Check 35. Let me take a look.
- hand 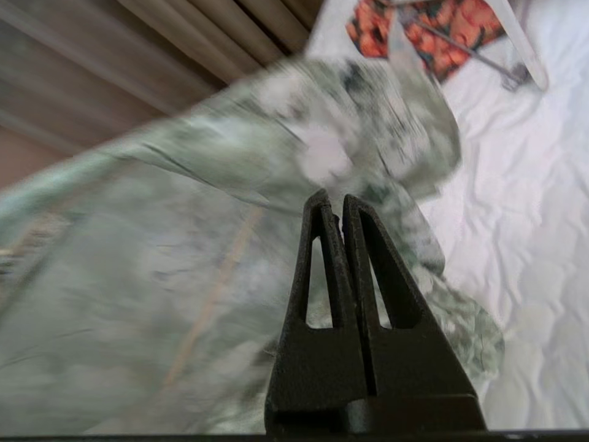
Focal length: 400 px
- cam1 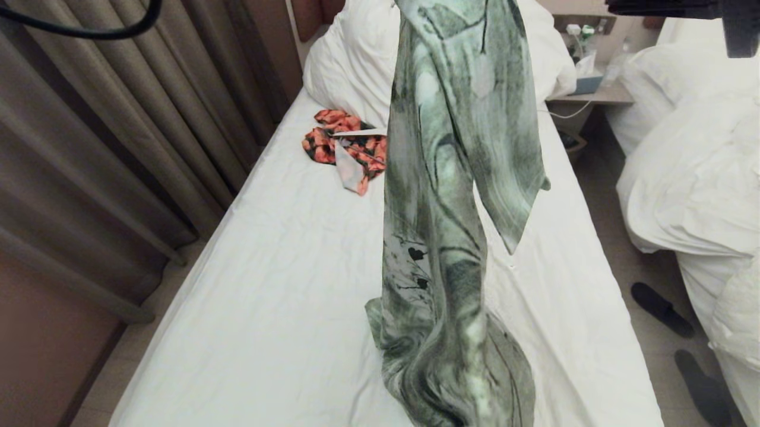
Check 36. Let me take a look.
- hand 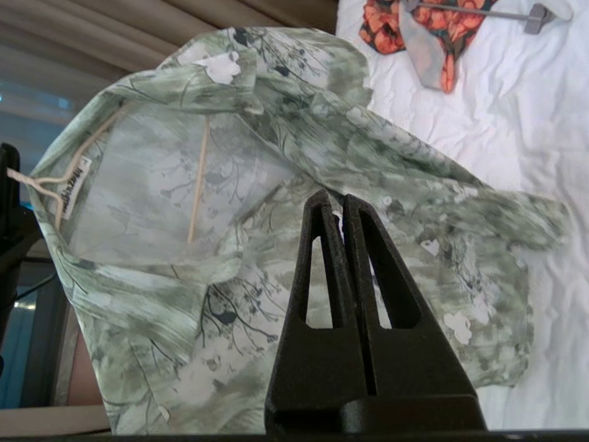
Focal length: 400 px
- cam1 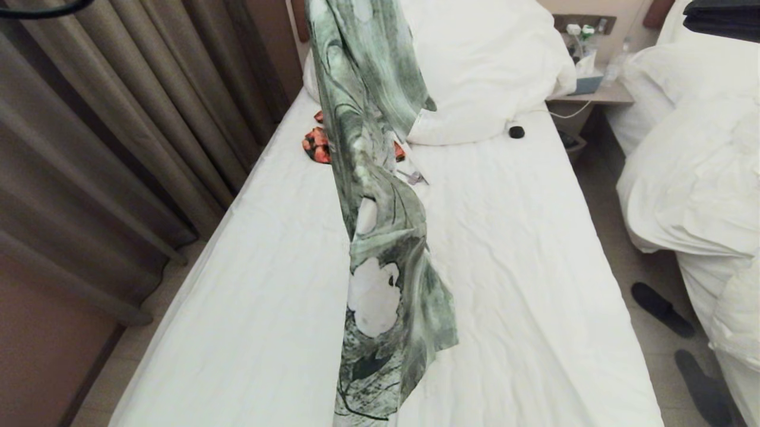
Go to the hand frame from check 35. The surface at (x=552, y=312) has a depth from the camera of 0.6 m.
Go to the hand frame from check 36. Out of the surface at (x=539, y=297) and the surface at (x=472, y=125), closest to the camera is the surface at (x=539, y=297).
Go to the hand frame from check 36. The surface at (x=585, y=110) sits 0.6 m from the camera.
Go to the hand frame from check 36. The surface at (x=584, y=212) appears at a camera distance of 0.6 m.
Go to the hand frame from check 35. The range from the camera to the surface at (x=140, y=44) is 1.6 m.
